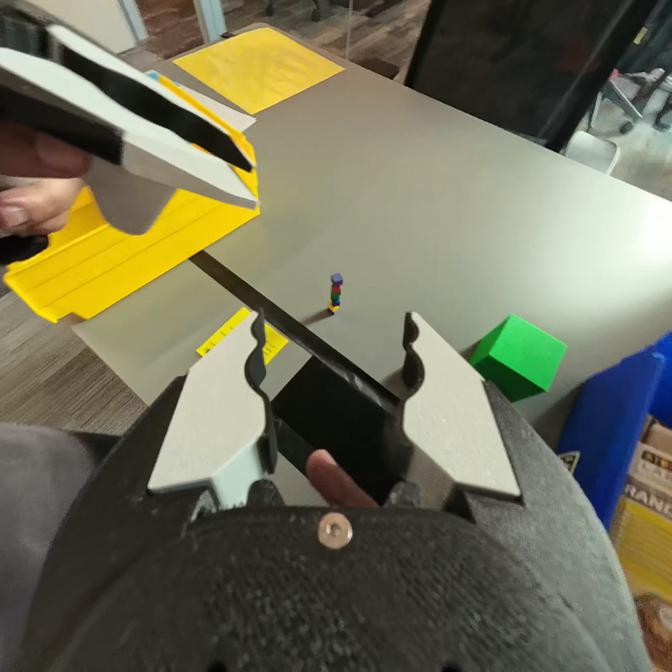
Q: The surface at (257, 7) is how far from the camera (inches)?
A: The surface at (257, 7) sits about 96 inches away.
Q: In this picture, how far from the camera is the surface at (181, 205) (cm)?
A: Its depth is about 32 centimeters.
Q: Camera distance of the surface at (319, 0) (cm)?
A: Somewhere near 254 centimeters.
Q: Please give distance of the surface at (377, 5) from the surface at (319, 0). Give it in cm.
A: I'd say 53 centimeters.
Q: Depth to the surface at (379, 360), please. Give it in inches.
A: That's 13 inches.
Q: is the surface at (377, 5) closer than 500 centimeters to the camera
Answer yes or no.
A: Yes
